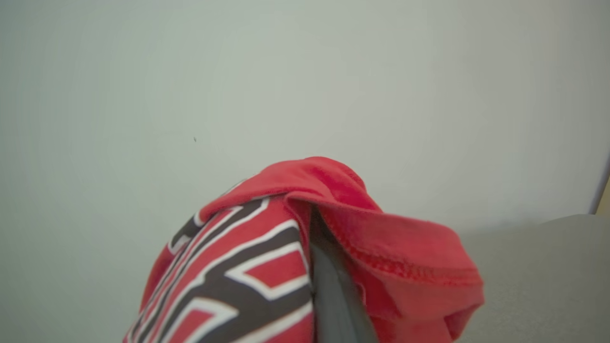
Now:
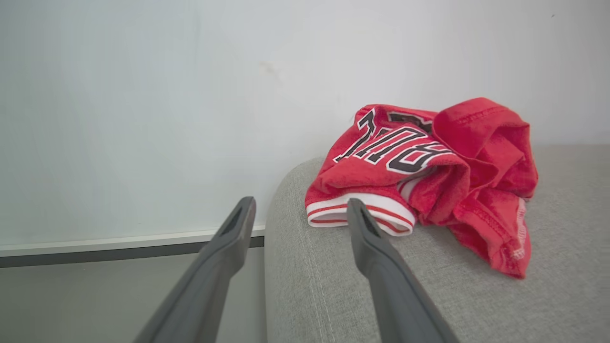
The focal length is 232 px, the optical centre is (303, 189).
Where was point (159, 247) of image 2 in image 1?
out of view
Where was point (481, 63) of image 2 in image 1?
[403, 186]
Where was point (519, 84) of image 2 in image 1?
[443, 193]
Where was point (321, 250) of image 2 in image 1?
out of view
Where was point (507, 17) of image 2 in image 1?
[413, 153]
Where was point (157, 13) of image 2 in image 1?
[142, 194]
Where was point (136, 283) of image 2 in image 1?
out of view
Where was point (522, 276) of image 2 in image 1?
out of view
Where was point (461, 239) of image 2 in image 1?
out of view
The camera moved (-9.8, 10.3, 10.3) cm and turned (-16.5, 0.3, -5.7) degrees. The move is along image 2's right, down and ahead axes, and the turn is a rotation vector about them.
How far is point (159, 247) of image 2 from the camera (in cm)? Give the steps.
In image 1: out of view, so can't triangulate
Depth ≈ 55.1 cm
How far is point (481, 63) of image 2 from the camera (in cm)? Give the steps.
In image 1: (403, 186)
Lens distortion: too large to triangulate
Depth ≈ 43.2 cm
